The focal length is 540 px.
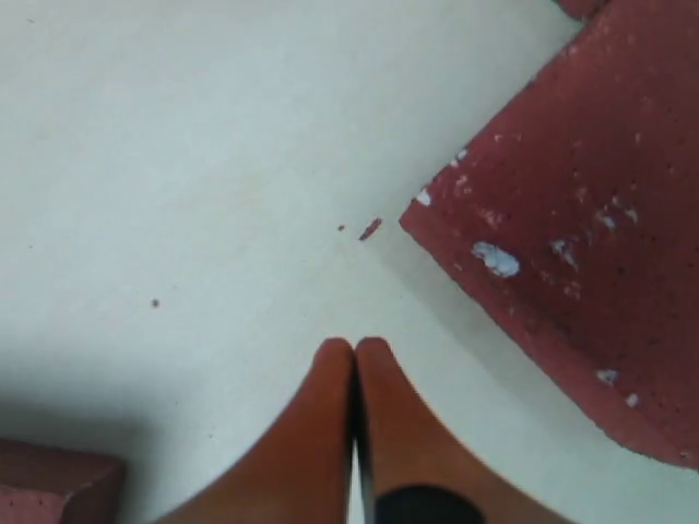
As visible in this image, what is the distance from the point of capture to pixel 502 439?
207 millimetres

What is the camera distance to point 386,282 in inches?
8.41

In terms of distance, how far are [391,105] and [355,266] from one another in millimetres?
69

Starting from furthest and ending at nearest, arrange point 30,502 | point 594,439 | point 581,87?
1. point 594,439
2. point 581,87
3. point 30,502

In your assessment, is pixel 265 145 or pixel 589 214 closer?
pixel 589 214

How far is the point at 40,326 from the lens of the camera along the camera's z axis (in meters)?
0.205

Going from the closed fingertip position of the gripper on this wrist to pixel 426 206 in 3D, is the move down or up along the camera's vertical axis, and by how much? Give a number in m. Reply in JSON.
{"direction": "up", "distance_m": 0.042}

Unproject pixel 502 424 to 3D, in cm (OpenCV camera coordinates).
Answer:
(6.0, 7.1, 20.8)

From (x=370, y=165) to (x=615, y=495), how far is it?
0.157 m

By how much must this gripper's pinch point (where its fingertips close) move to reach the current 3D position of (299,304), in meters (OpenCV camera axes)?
(-0.020, -0.006, 0.090)

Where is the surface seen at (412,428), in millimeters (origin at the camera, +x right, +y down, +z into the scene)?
(10, 28, 80)

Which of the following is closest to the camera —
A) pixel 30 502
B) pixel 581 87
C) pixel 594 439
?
pixel 30 502

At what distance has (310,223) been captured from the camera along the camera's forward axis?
215 mm

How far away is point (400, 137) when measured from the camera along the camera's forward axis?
0.728 feet

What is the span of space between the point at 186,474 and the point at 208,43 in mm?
170

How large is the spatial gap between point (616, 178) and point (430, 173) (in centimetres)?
7.1

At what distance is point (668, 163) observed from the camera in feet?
0.568

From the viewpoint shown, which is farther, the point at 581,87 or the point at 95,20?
the point at 95,20

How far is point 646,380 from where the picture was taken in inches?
6.42

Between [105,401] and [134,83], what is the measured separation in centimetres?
12.5

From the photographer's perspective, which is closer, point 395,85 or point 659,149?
point 659,149

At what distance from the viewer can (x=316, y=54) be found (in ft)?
0.742

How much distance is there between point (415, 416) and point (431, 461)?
12 millimetres

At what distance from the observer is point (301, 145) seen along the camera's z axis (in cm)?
22.0

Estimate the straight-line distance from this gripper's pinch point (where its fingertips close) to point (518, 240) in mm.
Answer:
77

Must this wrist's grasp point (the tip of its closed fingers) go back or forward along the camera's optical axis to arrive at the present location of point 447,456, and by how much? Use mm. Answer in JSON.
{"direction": "back", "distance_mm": 47}

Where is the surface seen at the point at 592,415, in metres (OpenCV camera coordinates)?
(0.092, 0.066, 0.203)
